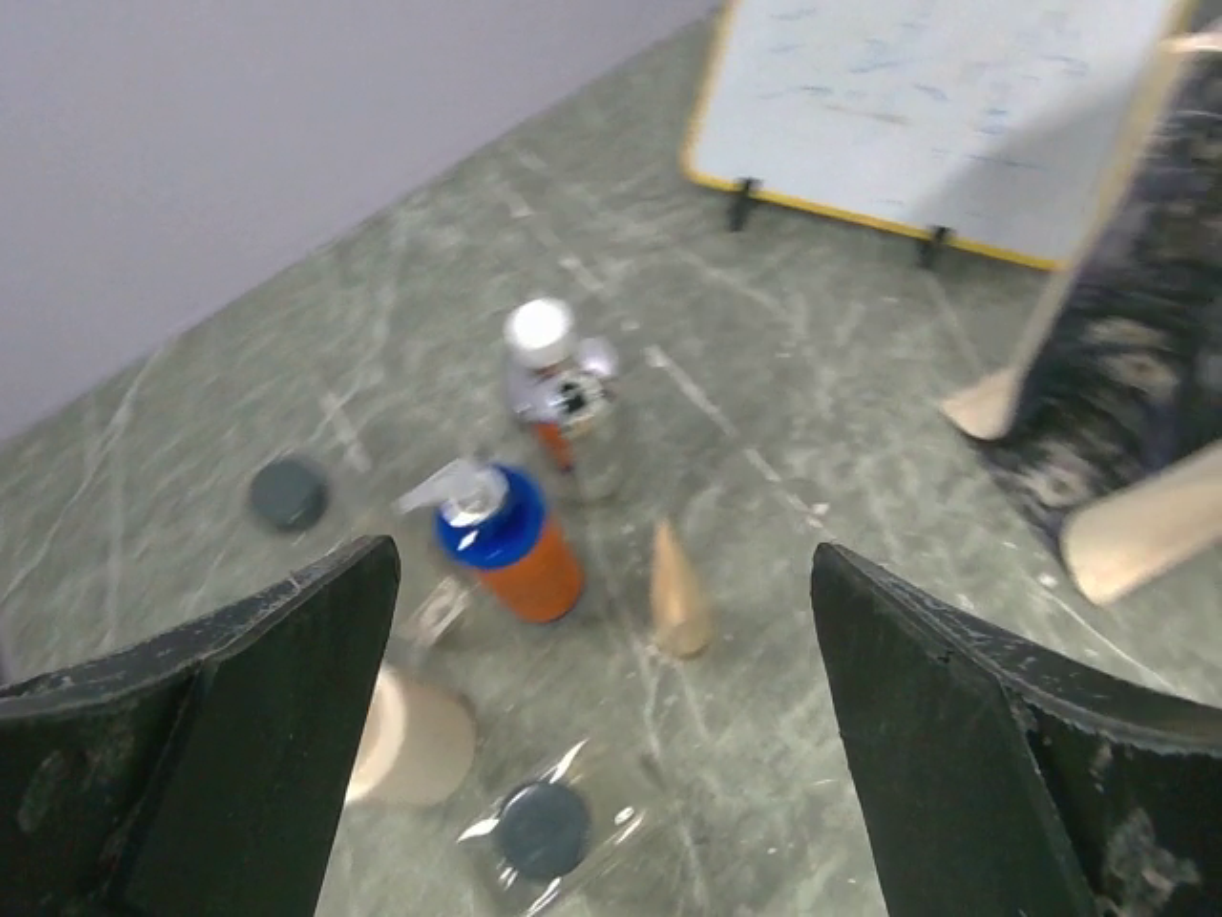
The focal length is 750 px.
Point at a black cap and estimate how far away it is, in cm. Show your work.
Location: (545, 816)
Edges: (536, 879), (549, 784)
Span in pixels = √((549 - 536)² + (879 - 784)²) = 96 px
Physical span ≈ 3.3 cm
Distance from the camera = focal length · physical span / span in pixels = 750 · 3.3 / 96 = 25.8 cm
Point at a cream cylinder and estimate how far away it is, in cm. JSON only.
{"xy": [417, 740], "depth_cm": 37.0}
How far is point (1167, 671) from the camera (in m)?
0.426
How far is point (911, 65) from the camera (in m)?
0.534
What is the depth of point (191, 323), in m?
0.637
